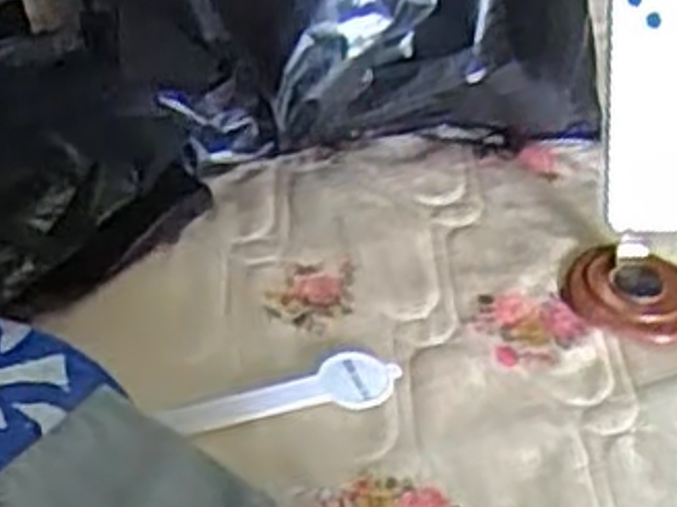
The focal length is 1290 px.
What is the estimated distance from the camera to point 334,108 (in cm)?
90.9

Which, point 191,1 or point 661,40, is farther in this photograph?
point 191,1

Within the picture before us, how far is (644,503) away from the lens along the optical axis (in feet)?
2.274

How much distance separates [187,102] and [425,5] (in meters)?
0.175

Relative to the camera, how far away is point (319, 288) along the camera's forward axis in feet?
2.659

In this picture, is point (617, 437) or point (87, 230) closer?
point (617, 437)

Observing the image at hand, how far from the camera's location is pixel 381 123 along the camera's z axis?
921 mm

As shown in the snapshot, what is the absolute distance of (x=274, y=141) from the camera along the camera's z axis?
0.913 meters

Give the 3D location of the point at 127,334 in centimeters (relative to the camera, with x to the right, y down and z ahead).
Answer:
(-12.5, 4.8, 76.2)

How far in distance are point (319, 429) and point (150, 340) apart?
0.407 feet

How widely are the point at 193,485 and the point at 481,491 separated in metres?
0.153

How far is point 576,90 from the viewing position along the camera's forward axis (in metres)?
0.931

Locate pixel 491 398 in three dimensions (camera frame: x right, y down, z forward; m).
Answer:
(0.089, 0.084, 0.749)

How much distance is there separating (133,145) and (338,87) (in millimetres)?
149

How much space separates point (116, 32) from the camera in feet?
2.868

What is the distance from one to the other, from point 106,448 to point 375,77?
347mm

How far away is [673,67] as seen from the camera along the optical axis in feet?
2.542

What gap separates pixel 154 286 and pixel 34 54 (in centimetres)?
20.3

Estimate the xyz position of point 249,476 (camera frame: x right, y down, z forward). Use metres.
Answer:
(-0.047, 0.117, 0.671)

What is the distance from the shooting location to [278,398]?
0.724 metres
